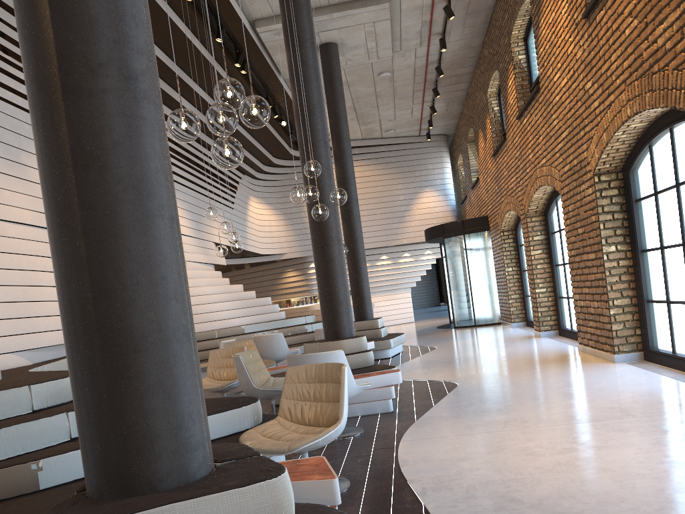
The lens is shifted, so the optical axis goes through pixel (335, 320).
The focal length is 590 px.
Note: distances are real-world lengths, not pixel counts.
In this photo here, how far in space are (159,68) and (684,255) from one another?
880cm

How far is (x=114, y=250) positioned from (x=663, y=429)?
12.6 feet

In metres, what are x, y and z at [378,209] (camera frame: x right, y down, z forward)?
(1.40, -3.66, 19.36)

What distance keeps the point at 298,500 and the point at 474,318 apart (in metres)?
13.0

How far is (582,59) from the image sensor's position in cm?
670

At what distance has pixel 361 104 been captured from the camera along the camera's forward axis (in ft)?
50.6

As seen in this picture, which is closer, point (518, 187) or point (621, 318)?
point (621, 318)

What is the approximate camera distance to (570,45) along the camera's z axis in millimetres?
7063

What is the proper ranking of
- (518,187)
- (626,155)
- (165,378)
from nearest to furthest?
(165,378) → (626,155) → (518,187)

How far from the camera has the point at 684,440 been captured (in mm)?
3729

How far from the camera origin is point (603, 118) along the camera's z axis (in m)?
6.28

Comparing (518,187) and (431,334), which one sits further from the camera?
(431,334)

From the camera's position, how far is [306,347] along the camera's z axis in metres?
7.01

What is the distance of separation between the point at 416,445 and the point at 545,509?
159cm

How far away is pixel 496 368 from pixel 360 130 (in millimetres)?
12039

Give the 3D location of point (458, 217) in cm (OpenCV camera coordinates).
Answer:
(455, -381, 2182)

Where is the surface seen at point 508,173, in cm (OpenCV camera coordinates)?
(342, -292, 1165)

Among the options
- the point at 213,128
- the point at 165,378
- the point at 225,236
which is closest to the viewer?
the point at 165,378

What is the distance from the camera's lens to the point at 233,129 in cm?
305

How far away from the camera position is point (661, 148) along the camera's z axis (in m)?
5.88

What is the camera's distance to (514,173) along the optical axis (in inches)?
436

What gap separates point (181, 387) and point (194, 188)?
11.8 m

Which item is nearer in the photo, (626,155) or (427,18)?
(626,155)
